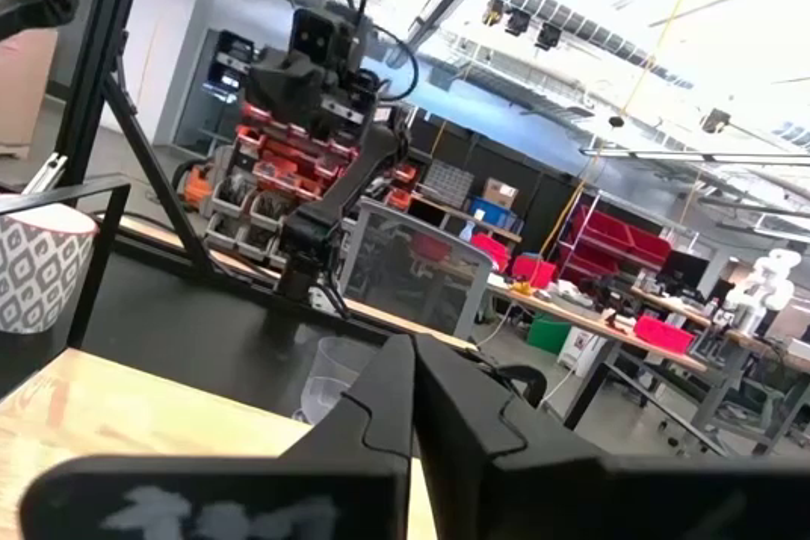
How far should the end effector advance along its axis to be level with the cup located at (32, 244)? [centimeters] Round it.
Around 30 centimeters forward.
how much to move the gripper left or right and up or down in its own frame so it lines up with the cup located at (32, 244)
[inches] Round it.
Go 11 inches left and 3 inches down.
